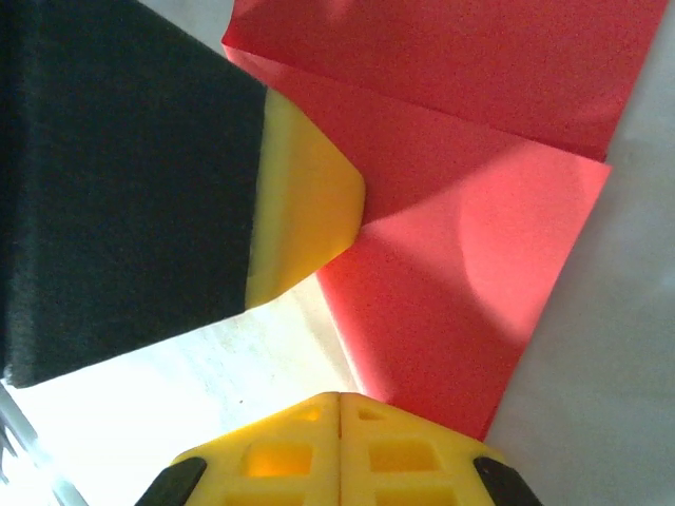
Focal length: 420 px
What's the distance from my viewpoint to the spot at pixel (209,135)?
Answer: 6.0 cm
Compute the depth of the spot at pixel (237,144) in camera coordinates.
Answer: 6.2 cm
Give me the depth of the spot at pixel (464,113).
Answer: 8.3 cm
